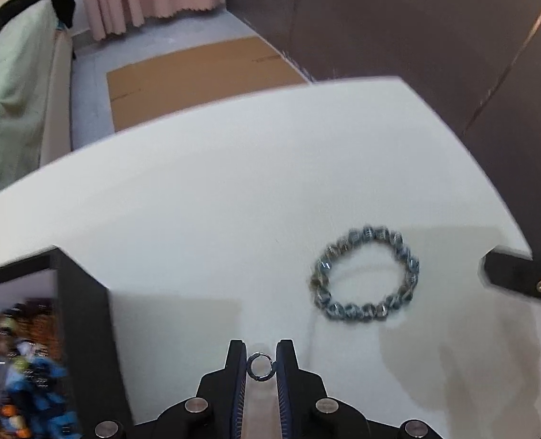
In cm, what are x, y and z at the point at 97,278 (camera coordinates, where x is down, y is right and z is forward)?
(3.1, -10.1, 14.8)

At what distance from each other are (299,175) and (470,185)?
0.516 feet

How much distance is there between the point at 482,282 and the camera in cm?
17.1

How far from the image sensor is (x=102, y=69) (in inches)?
39.83

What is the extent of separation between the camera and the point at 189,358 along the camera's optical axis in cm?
13.2

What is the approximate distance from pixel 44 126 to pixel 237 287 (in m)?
0.59

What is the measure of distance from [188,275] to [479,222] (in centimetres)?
22.2

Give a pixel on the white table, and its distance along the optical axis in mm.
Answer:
(209,209), 177 mm

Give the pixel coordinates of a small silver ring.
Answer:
[260, 378]

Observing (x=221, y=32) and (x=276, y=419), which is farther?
(x=221, y=32)

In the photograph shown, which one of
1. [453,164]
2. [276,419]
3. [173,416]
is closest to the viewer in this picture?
[173,416]

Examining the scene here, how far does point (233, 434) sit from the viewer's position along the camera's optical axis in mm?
60

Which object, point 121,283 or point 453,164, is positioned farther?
point 453,164

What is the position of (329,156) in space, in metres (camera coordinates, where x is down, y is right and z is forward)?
(-0.047, 0.043, 0.209)

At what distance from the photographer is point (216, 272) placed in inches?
6.20

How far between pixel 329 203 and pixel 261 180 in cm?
4.7

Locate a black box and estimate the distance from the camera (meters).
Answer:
(85, 323), 0.101 meters

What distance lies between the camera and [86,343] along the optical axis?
9.5cm

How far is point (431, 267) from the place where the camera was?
173mm

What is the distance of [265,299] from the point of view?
6.02 inches

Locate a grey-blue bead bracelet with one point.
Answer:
(352, 312)
